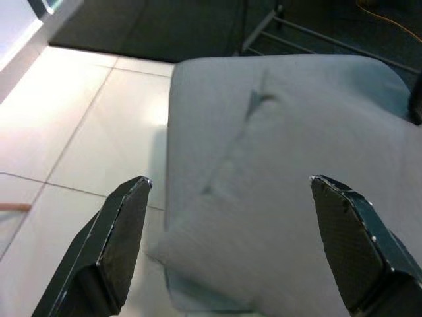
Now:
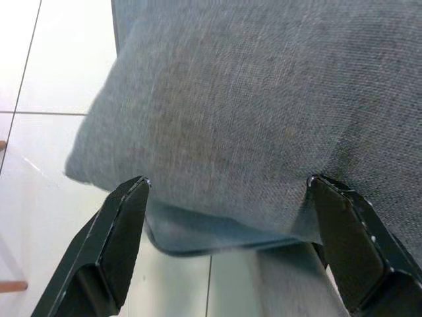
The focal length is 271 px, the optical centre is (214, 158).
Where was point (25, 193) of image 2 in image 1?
[36, 252]
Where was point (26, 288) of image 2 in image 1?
out of view
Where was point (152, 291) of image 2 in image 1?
out of view
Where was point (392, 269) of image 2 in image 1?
on the gripper
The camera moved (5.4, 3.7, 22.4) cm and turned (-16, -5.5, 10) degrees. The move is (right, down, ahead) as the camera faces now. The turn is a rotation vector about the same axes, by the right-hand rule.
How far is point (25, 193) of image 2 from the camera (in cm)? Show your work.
Same point in image 1: (36, 252)
Lens distortion: small
Corrected for the turn = (36, 252) rotated by (16, 5.5, -10) degrees = (91, 194)
Shift in x = 91 - 25 = 66 px
Pixels from centre = 91 - 214 = -123 px
Depth = (focal length * move right - pixels from centre * move ahead) / shift = (271 * 5.4 - (-123) * 22.4) / 66 = (1463.4 - (-2755.2)) / 66 = 4218.6 / 66 = 63.9 cm
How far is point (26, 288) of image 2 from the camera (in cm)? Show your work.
Same point in image 1: out of view, so can't triangulate
Depth ≈ 59.2 cm
